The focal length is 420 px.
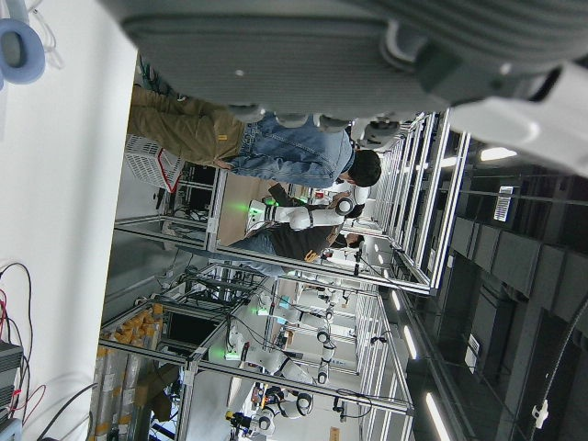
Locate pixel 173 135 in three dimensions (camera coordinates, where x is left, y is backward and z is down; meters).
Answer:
(0.533, -1.851, -0.363)

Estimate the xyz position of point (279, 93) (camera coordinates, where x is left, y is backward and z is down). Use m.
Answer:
(0.004, -0.106, -0.031)

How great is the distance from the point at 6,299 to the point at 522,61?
104.3 cm

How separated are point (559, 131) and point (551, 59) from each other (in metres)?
0.03

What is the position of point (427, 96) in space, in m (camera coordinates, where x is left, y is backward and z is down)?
(-0.031, -0.100, -0.029)

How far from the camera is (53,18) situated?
844mm

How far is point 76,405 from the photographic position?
3.537 ft

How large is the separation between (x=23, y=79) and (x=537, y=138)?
86.2 cm

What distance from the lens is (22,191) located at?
862mm

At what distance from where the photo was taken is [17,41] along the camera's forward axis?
27.73 inches

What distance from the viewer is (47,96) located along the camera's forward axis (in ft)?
2.85

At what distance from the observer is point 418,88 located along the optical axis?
99 millimetres

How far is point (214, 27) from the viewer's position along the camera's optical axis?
88mm

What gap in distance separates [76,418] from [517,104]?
128.5 centimetres

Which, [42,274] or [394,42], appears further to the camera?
[42,274]

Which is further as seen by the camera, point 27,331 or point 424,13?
point 27,331

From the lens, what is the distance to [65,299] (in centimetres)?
99.7

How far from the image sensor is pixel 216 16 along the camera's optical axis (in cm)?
8.6

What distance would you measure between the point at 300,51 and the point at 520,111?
0.05 m

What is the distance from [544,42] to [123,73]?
1116 millimetres

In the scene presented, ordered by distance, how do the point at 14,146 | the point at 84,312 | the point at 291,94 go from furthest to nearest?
the point at 84,312
the point at 14,146
the point at 291,94

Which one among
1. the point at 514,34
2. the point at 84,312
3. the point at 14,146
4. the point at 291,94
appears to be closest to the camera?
the point at 514,34

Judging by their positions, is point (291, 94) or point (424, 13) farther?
point (291, 94)
